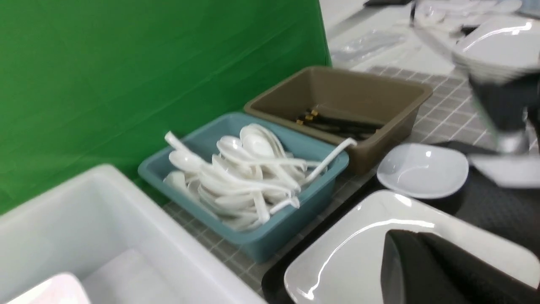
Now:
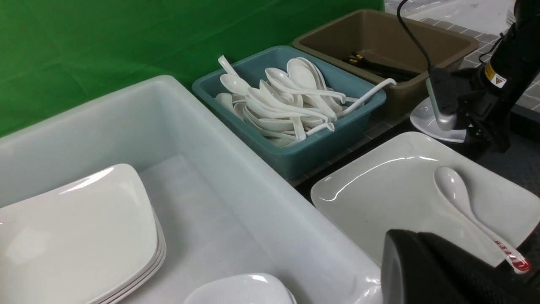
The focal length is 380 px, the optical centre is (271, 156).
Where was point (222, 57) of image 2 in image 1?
[168, 134]
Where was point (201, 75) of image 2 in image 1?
[147, 156]
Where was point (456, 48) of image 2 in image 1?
[410, 95]
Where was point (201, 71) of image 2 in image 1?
[147, 152]
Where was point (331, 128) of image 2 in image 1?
[296, 204]
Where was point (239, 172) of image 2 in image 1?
[195, 277]
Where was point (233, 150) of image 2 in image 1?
[184, 252]
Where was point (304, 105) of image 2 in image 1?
[264, 176]
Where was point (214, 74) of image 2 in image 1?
[162, 152]
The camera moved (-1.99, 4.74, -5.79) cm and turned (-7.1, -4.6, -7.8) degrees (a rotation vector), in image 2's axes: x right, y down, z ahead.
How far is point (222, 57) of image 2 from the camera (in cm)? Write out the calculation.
In image 1: (168, 134)
Lens distortion: small
Corrected for the turn = (168, 134) rotated by (7.1, 4.6, 7.8) degrees = (206, 75)
Shift in y = 75 - 57 = 18 px
Pixels from centre = 75 - 156 = -81 px
Depth = (focal length * move down - pixels from centre * move ahead) / shift = (380 * 4.74 - (-81) * (-5.79)) / 18 = (1801.2 - 468.99) / 18 = 1332.21 / 18 = 74.0 cm
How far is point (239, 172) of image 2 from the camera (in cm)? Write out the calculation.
In image 1: (195, 277)
Lens distortion: small
Corrected for the turn = (195, 277) rotated by (7.1, 4.6, 7.8) degrees = (216, 217)
Shift in y = 217 - 172 = 45 px
Pixels from centre = 217 - 156 = 61 px
Depth = (focal length * move down - pixels from centre * move ahead) / shift = (380 * 4.74 - 61 * (-5.79)) / 45 = (1801.2 - (-353.19)) / 45 = 2154.39 / 45 = 47.9 cm
